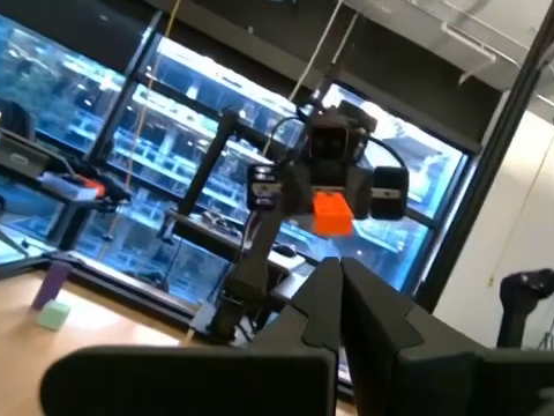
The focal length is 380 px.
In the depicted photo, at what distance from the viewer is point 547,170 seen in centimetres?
306.1

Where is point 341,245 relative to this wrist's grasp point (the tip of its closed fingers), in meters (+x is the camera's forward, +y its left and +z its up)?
(3.620, -0.633, -0.358)

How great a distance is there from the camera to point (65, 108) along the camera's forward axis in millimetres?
3497

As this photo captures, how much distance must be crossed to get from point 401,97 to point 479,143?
858 mm

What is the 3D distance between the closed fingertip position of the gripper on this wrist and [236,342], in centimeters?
71.3

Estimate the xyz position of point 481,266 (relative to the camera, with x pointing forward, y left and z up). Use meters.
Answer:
(3.032, -1.738, -0.494)

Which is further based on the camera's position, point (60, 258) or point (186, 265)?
point (186, 265)

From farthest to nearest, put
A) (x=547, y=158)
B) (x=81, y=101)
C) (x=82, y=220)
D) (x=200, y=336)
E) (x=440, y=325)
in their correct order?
(x=81, y=101), (x=547, y=158), (x=82, y=220), (x=200, y=336), (x=440, y=325)

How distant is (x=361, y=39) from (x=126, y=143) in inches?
92.29

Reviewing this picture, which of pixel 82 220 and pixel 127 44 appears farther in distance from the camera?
pixel 127 44

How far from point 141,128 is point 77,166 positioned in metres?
1.38

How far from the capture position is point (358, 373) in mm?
80

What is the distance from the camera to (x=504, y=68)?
3.02 metres

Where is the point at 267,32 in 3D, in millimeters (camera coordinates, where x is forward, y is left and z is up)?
(3305, 81, 1541)

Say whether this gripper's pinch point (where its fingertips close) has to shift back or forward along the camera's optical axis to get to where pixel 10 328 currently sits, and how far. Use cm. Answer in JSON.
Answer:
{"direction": "forward", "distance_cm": 40.7}

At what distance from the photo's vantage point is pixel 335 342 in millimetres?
61

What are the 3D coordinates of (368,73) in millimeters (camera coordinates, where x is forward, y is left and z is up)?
(3329, -834, 1216)

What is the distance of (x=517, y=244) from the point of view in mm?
3044

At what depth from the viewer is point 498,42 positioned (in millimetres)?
2794

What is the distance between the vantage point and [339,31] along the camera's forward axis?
3.32 meters

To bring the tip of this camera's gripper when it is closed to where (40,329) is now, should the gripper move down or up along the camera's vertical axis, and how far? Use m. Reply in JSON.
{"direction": "down", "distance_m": 0.151}

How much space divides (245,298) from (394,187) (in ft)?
1.42

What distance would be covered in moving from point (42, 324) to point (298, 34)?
327.1 cm

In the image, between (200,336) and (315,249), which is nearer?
(200,336)

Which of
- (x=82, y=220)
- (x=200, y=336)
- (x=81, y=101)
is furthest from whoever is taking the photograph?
(x=81, y=101)

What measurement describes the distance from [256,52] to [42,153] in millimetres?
2041

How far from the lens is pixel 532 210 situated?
120.17 inches
